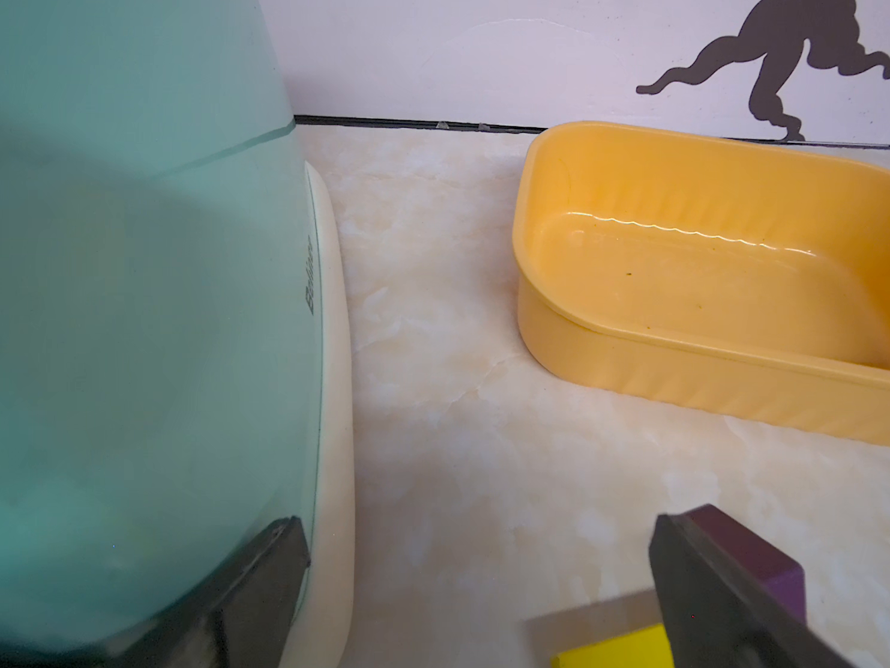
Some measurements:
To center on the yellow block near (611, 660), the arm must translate right.
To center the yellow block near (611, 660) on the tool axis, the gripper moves 46 millimeters to the right and 71 millimeters down.
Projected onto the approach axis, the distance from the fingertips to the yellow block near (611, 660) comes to 9 millimeters.
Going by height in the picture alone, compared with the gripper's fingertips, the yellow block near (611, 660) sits lower.
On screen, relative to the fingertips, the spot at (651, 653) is lower.
